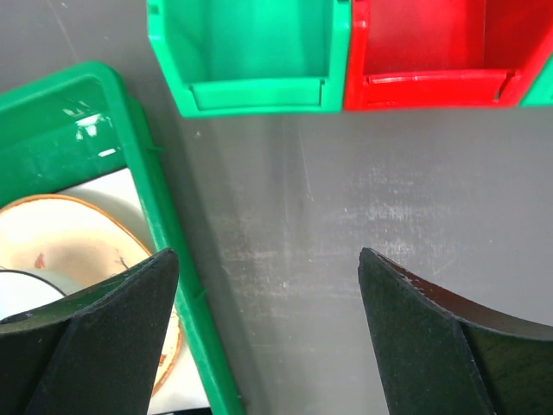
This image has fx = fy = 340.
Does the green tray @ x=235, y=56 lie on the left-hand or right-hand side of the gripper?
left
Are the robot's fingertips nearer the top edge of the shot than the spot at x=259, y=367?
yes
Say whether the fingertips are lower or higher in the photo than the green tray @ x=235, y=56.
lower
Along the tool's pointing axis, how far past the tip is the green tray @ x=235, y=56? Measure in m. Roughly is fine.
0.19 m
